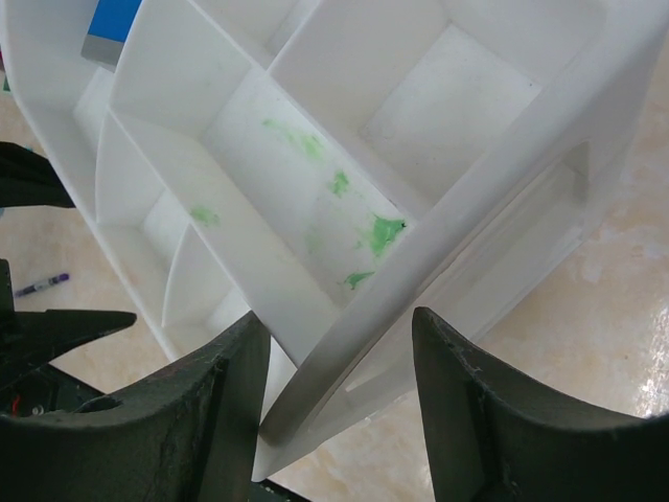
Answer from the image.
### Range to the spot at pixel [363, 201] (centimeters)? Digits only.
16.6

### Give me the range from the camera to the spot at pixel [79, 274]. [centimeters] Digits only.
57.5

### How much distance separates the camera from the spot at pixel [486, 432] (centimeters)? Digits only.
7.1

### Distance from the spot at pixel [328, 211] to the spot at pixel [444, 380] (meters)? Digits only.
0.089

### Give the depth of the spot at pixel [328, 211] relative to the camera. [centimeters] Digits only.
17.4

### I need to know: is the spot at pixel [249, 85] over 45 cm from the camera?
Nope

